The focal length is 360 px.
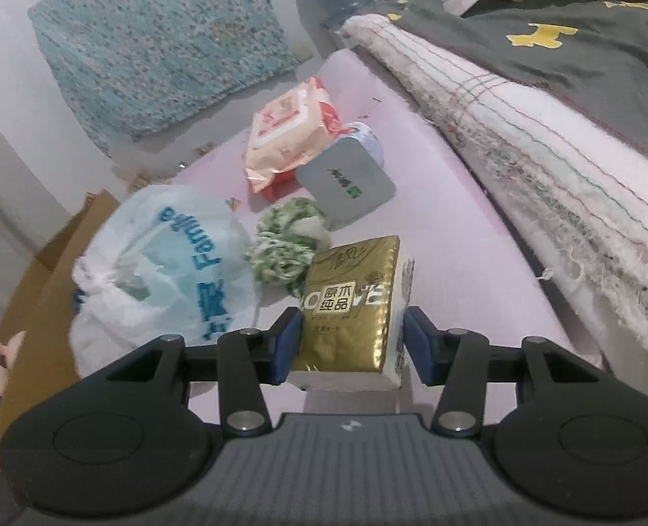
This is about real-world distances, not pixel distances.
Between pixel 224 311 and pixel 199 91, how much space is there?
176.4 centimetres

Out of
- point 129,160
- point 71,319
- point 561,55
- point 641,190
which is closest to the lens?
point 641,190

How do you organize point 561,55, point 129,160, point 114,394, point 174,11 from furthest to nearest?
point 129,160 → point 174,11 → point 561,55 → point 114,394

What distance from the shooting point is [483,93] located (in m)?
0.25

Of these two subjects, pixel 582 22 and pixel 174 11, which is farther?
pixel 174 11

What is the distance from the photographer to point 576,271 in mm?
155

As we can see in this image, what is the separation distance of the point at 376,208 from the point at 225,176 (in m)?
0.32

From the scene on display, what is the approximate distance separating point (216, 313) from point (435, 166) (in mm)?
205

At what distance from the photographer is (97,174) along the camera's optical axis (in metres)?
1.67

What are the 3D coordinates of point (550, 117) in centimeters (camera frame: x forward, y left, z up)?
(19.4, -15.3, 9.7)

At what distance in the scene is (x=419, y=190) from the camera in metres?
0.26

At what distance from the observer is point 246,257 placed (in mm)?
298

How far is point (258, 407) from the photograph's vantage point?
0.214 ft

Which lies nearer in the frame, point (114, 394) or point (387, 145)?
point (114, 394)

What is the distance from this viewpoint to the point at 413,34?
35.6cm

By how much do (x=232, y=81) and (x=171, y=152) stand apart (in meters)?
0.54

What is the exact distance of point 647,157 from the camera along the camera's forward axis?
13.8cm

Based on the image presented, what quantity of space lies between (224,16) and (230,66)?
274 millimetres

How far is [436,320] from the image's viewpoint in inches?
7.81

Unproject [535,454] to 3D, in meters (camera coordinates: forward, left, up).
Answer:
(0.045, -0.033, -0.032)

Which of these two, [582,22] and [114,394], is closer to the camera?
[114,394]

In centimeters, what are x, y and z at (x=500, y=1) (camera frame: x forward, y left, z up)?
(35.7, -24.2, 36.2)

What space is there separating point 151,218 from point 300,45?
5.480 ft
